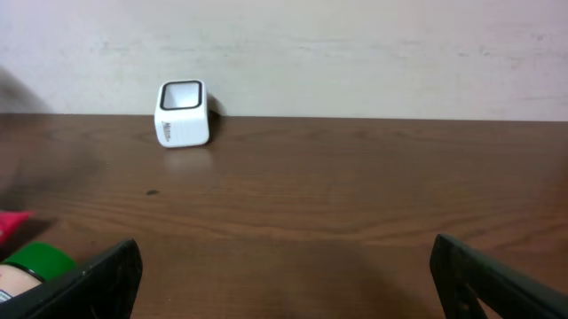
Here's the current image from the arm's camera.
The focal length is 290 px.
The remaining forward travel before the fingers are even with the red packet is nineteen centimetres.
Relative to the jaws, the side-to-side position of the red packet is thirty centimetres left.
